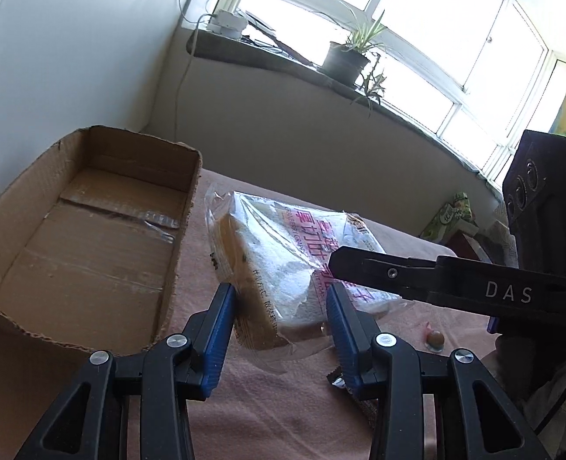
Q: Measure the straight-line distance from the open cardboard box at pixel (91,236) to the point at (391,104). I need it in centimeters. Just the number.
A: 173.7
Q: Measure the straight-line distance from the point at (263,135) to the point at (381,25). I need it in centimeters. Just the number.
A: 52.7
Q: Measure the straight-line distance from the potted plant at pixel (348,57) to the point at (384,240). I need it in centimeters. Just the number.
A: 57.4
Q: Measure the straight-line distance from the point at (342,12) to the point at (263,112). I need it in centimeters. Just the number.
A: 99.7
